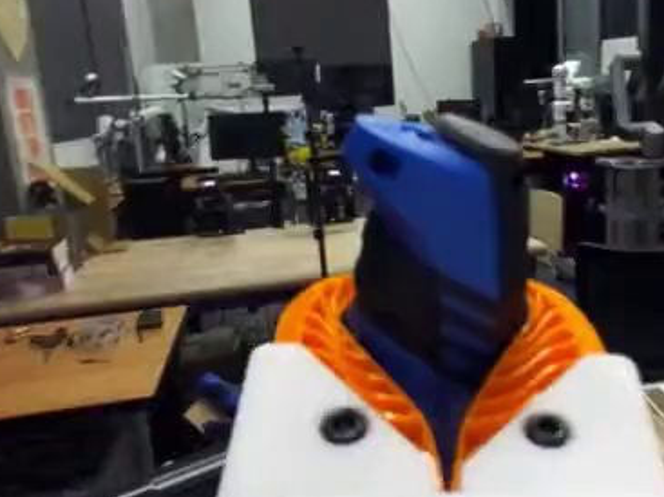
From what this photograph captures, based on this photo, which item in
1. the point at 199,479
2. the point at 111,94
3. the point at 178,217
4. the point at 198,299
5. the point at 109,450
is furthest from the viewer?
the point at 111,94

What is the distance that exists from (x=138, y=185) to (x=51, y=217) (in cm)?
163.1

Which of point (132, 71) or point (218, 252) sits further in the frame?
point (132, 71)

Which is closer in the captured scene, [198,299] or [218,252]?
[198,299]

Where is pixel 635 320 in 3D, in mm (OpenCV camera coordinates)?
(878, 211, 1818)

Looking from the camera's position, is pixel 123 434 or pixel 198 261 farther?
pixel 198 261

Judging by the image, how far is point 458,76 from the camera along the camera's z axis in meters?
7.125

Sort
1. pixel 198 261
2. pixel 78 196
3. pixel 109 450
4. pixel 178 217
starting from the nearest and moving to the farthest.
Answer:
pixel 109 450 < pixel 198 261 < pixel 78 196 < pixel 178 217

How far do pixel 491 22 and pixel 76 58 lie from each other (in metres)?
4.054

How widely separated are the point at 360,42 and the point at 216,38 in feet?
4.791

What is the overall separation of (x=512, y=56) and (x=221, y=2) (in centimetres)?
298.3

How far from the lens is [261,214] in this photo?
3942 mm

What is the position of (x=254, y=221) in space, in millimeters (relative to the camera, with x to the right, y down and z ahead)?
(-436, -157, 3915)

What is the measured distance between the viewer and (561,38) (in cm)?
693.0

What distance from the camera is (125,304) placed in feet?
8.497

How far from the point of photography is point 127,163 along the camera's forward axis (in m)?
5.516

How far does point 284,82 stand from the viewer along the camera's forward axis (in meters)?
6.069

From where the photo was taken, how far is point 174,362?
1.853 meters

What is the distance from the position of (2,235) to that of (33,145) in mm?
1122

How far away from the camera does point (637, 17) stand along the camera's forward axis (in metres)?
5.874

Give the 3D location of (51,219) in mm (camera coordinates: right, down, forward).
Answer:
(-1223, -129, 3140)

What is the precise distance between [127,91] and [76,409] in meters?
5.142

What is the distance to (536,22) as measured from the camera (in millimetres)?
6990
